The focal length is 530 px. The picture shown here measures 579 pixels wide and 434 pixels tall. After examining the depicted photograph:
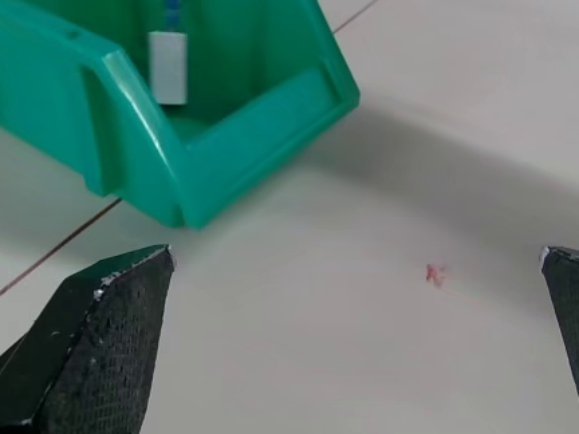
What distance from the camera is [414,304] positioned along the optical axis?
0.20 meters

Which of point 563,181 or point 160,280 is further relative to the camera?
point 563,181

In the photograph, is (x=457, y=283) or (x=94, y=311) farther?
(x=457, y=283)

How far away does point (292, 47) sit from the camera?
0.24 metres

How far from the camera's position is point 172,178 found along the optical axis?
18.2 cm

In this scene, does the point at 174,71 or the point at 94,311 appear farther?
the point at 174,71

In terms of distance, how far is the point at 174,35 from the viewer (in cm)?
26.4

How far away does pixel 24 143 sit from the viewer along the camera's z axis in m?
0.26

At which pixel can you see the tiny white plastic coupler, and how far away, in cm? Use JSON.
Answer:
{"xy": [168, 67], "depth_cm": 26.9}

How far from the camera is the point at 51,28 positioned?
0.18 metres

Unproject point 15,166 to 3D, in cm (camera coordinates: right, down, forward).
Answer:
(-12.5, -2.3, 24.4)

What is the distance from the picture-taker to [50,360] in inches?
2.44

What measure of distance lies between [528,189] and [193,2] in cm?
19.1

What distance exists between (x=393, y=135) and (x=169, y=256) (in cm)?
20.4

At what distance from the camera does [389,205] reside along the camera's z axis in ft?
0.80

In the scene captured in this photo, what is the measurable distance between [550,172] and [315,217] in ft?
0.43

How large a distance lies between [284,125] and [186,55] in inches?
3.60

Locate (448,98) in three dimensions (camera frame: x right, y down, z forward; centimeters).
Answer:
(9.6, -7.2, 31.8)
